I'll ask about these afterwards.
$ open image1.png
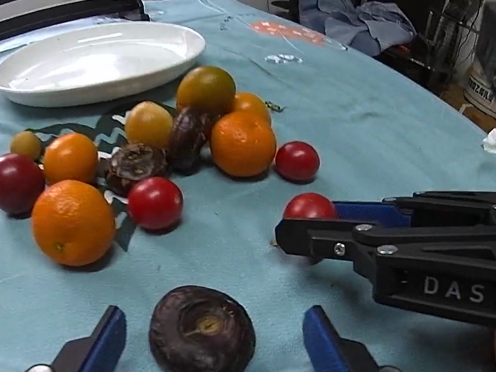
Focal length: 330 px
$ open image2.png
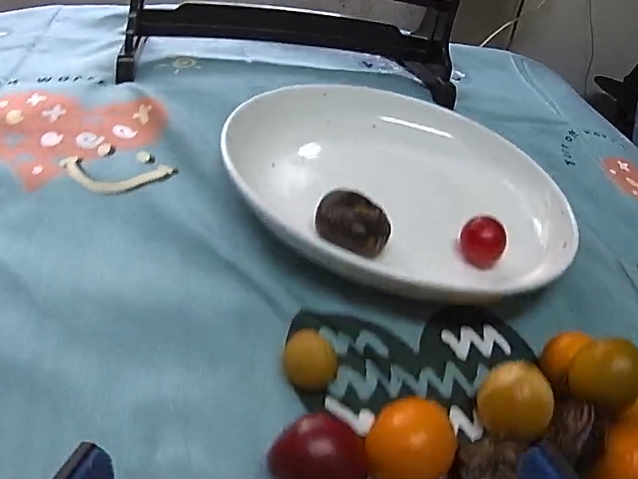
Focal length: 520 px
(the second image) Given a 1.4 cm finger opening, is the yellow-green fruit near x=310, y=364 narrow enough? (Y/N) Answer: N
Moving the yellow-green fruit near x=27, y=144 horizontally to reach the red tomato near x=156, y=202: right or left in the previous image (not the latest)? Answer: Right
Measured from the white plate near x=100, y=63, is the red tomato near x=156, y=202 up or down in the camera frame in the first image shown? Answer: Down
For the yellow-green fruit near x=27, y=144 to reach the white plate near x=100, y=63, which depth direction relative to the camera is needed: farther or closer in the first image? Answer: Farther
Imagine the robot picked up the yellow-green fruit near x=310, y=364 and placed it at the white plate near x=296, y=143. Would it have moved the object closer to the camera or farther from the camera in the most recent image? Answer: Farther
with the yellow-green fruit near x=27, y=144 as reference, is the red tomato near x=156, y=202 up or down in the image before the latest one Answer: Down
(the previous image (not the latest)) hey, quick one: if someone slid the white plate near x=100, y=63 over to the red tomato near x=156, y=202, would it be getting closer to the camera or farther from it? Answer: Closer
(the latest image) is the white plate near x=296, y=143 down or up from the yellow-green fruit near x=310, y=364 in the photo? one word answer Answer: Up
